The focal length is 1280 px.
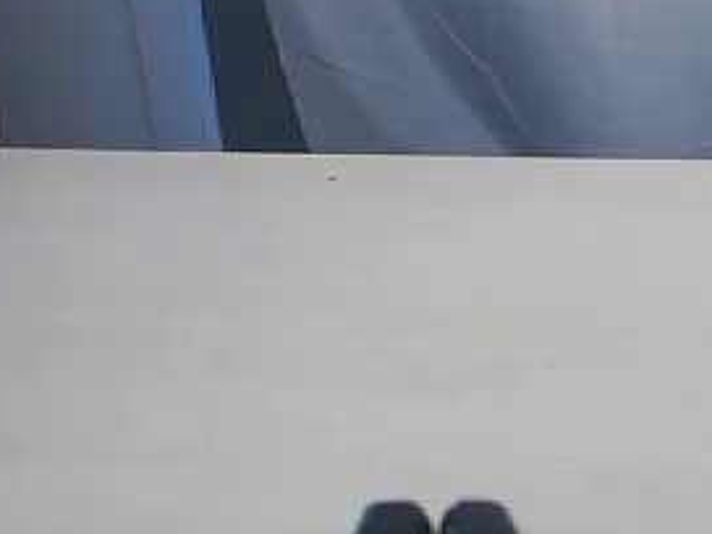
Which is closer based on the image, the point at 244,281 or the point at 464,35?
the point at 244,281

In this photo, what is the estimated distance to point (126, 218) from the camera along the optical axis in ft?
2.21

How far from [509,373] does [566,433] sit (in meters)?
0.05

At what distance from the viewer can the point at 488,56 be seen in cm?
92.5

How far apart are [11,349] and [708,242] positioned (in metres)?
0.32

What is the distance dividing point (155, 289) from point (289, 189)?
114 mm

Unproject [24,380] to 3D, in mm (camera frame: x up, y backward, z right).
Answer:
(-47, -543, -136)

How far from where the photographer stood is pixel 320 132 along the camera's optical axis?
1058 millimetres

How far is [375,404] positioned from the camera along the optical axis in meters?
0.51

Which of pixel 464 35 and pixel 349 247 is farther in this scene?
pixel 464 35

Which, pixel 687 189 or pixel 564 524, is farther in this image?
pixel 687 189

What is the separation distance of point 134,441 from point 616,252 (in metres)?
0.24

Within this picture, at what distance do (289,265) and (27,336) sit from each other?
0.400 feet

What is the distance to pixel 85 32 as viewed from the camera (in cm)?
117.8

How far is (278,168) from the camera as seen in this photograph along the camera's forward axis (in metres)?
0.71

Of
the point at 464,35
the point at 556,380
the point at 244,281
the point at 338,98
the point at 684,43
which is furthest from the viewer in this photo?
the point at 338,98

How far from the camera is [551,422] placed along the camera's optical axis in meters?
0.48

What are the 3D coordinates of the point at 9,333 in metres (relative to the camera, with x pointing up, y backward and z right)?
(-0.029, -0.579, -0.152)

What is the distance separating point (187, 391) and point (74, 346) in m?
0.07

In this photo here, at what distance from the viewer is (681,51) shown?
0.83 meters

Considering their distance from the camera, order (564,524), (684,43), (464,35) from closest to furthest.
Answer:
(564,524)
(684,43)
(464,35)

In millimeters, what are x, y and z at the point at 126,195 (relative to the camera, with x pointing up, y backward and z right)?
(39, -700, -123)

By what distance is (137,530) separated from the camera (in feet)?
1.48
